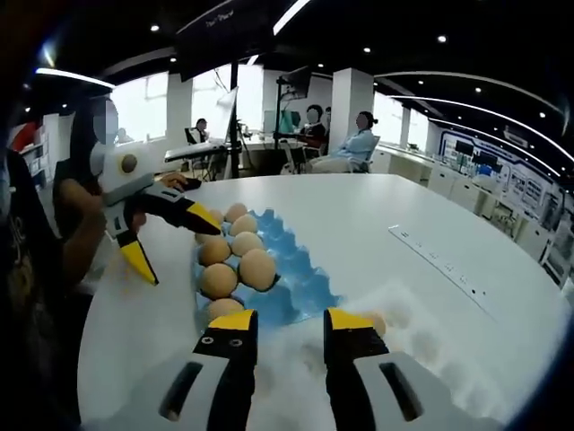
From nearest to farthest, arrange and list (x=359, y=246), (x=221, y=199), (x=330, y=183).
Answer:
1. (x=359, y=246)
2. (x=221, y=199)
3. (x=330, y=183)

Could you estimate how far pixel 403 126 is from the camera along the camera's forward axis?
5.018m

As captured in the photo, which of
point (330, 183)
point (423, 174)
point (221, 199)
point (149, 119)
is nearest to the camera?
point (221, 199)

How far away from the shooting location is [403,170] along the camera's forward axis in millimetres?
2607

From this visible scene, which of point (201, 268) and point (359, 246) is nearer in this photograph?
point (201, 268)

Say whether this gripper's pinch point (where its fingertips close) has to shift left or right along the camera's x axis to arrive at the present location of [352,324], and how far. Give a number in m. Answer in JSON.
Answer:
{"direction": "right", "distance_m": 0.022}

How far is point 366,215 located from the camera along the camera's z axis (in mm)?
438

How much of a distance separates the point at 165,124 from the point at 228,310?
4.885m

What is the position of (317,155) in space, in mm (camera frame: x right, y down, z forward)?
(366, -897, 2416)

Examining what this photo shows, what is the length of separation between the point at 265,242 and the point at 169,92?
4.963 metres

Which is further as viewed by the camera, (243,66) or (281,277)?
(243,66)

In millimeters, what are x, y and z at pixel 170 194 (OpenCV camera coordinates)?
(-151, -35, 202)

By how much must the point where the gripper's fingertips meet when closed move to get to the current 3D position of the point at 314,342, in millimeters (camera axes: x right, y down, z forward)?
(9, 46, 9)

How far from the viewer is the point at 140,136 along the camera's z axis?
3068mm

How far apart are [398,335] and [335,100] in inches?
185.12

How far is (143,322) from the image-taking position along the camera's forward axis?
0.149 meters

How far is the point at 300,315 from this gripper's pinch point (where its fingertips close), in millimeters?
47

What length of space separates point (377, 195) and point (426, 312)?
19.52 inches

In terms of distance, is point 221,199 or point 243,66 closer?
point 221,199

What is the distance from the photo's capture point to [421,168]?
2.440m

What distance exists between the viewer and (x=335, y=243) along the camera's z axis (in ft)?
1.071

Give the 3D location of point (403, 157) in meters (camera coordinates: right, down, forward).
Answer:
(1.797, -1.038, 2.509)

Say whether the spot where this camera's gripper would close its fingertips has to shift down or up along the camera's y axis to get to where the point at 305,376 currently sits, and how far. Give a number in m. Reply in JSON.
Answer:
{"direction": "down", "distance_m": 0.063}

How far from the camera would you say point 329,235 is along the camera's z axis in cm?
35.1

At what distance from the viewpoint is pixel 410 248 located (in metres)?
0.321

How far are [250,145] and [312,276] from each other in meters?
2.079

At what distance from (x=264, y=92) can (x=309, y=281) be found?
4769 millimetres
